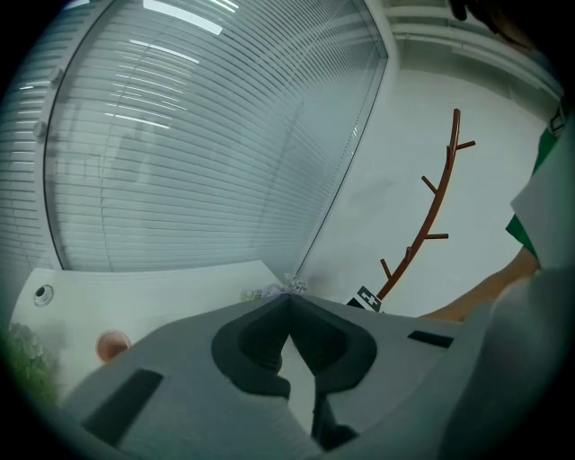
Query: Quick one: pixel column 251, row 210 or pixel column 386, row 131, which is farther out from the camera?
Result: pixel column 386, row 131
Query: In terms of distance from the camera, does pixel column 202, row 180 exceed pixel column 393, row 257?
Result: no
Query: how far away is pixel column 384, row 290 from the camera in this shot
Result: 19.1 inches
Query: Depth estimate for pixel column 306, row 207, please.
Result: 25.6 inches
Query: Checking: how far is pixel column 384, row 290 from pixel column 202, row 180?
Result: 30.5 inches
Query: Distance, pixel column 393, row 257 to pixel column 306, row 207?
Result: 21.2 inches
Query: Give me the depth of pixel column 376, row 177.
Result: 25.3 inches
